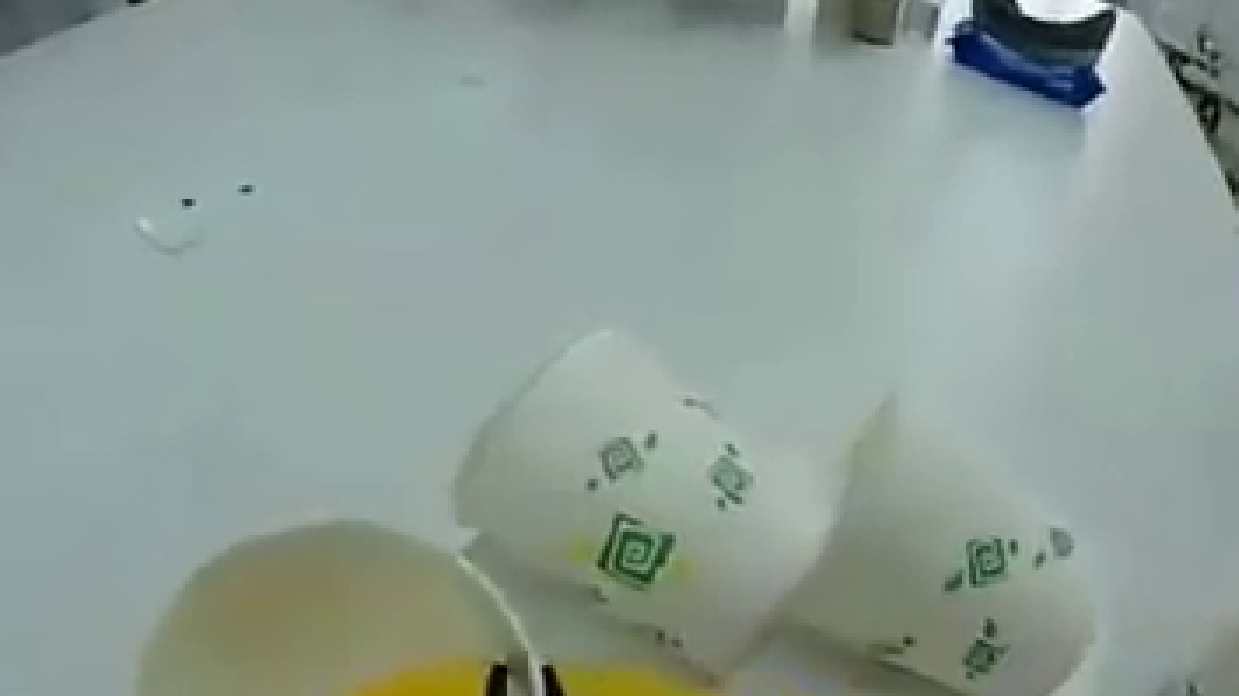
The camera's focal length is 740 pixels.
Give me the width of the paper cup near x=614, y=480, please.
A. 16 mm
B. 37 mm
C. 57 mm
D. 24 mm
C
What's the depth of the paper cup near x=614, y=480 in this frame?
A. 174 mm
B. 456 mm
C. 107 mm
D. 281 mm
A
